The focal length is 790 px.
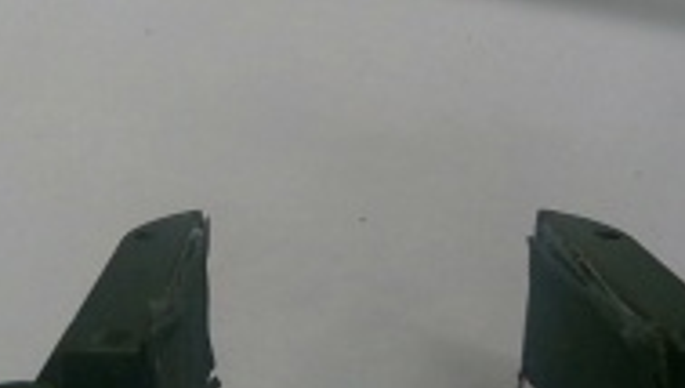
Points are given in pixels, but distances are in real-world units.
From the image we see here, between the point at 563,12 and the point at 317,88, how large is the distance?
56 mm

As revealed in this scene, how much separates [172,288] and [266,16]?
0.113 m

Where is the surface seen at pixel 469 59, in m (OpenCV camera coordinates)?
(0.026, -0.028, 0.166)

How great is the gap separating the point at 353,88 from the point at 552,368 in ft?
0.280

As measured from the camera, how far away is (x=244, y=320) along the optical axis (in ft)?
0.431

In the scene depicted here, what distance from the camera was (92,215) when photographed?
5.80 inches

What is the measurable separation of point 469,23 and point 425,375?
8.3 centimetres

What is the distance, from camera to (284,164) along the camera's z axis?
5.98 inches

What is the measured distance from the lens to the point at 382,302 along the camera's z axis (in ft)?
0.432

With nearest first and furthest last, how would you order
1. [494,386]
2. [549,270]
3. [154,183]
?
[549,270], [494,386], [154,183]

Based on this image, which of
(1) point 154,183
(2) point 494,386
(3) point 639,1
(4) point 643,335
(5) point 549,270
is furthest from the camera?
(3) point 639,1

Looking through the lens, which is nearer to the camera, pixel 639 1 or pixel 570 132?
pixel 570 132

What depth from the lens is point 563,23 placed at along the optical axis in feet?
0.562

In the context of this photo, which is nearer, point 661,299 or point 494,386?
point 661,299

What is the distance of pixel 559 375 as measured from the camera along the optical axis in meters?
0.091

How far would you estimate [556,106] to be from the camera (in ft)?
0.513

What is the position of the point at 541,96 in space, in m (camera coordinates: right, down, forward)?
(0.039, -0.019, 0.158)

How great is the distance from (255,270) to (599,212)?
0.201 ft

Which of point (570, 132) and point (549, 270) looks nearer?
point (549, 270)

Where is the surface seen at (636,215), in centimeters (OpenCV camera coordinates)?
(5.1, 0.4, 14.0)

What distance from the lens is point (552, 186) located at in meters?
0.145

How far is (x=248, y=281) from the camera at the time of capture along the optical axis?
136mm

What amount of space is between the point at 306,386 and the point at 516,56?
8.4 cm
